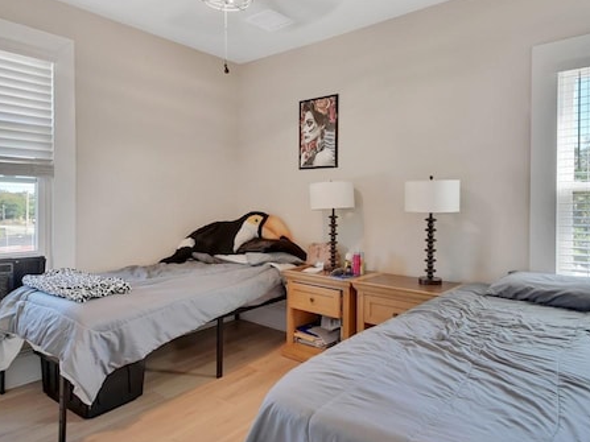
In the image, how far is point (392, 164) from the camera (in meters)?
3.09

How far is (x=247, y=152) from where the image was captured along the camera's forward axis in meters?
4.16

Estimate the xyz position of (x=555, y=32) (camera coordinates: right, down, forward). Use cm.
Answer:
(156, -113, 236)

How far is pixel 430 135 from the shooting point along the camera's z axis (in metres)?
2.88

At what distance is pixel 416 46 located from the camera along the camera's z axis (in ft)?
9.68

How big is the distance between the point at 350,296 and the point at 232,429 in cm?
113

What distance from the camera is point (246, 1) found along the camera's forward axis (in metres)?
2.36

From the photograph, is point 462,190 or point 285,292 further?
point 285,292

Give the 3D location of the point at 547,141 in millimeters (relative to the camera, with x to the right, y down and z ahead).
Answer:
(1515, -475, 2352)

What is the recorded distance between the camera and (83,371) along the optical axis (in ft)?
6.51

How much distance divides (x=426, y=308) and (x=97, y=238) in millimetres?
2498

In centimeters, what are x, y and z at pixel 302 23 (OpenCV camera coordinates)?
(7, -147, 307)

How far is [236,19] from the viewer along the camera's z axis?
3153mm

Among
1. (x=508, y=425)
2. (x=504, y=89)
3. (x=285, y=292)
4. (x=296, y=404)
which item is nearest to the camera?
(x=508, y=425)

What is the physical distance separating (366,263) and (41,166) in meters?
2.42

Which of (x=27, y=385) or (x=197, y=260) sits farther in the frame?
(x=197, y=260)

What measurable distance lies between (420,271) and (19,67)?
3039 millimetres

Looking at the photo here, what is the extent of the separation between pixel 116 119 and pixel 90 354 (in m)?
1.97

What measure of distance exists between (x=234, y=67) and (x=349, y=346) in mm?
3500

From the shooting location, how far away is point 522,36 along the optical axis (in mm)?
2483

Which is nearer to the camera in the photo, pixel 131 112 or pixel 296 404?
pixel 296 404

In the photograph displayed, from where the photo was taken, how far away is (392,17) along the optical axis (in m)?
3.06

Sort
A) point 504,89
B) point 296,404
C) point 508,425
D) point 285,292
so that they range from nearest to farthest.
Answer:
point 508,425 < point 296,404 < point 504,89 < point 285,292
